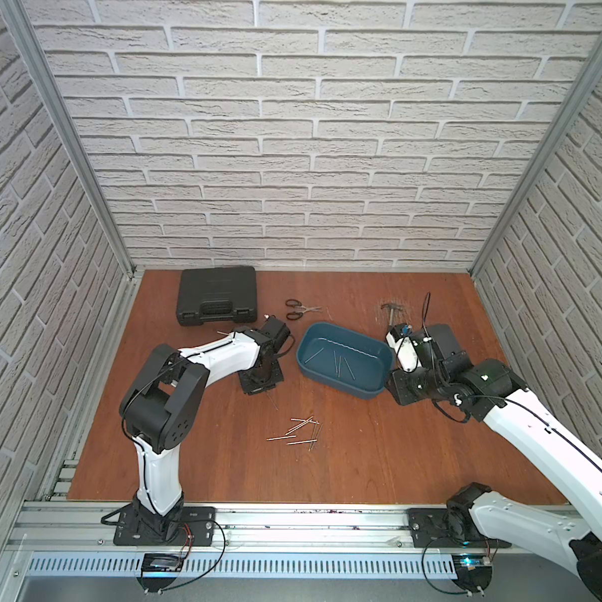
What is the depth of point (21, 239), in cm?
75.3
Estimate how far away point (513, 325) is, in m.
1.073
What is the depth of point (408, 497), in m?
0.798
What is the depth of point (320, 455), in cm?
85.4
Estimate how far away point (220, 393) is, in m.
0.949
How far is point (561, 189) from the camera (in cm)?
89.5
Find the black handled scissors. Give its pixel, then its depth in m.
(294, 303), 1.141 m
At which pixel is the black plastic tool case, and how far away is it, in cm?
(224, 293), 110.6 cm
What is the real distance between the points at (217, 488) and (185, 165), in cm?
81.5
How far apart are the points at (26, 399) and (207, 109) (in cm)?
77.0
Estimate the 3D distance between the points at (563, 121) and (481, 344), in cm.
58.8
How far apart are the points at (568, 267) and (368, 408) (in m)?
0.584
